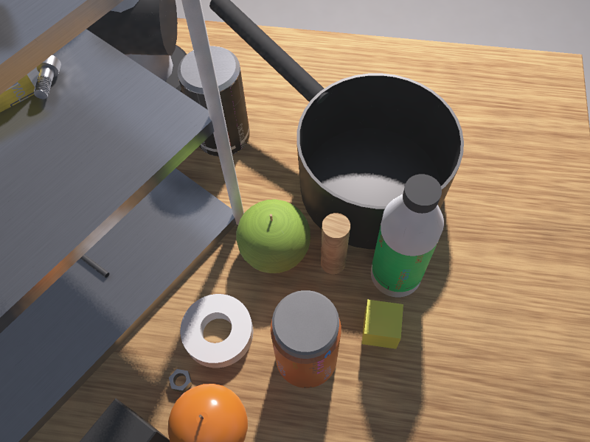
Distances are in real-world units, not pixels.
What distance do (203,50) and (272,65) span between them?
0.23 metres

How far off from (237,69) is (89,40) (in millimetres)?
148

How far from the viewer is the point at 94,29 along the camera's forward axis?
2.069 ft

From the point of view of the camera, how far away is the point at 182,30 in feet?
2.67

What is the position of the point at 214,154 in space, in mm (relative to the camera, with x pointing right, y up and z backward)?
(-95, 79, -706)

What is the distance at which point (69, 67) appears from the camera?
536 millimetres

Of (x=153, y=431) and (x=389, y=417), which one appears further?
(x=389, y=417)

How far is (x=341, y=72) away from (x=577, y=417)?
0.48 metres

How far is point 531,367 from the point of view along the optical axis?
1.922 feet

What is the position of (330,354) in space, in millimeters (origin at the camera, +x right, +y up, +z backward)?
(30, -113, -501)

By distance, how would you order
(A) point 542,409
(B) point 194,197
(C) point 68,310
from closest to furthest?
1. (A) point 542,409
2. (C) point 68,310
3. (B) point 194,197

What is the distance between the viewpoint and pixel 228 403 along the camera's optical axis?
1.709ft

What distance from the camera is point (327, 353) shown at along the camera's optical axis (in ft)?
1.63

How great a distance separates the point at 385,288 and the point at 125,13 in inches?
15.60

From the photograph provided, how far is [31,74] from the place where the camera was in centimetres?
53.3

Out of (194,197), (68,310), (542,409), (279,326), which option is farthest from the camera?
(194,197)

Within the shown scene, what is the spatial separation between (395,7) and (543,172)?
1.34 m

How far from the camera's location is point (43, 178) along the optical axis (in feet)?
1.57

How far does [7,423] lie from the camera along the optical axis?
55.7 centimetres

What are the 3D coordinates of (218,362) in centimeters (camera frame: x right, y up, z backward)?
(-7.4, -13.7, -57.7)

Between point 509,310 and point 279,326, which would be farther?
point 509,310

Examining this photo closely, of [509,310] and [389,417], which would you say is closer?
[389,417]

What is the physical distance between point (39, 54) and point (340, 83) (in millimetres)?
375
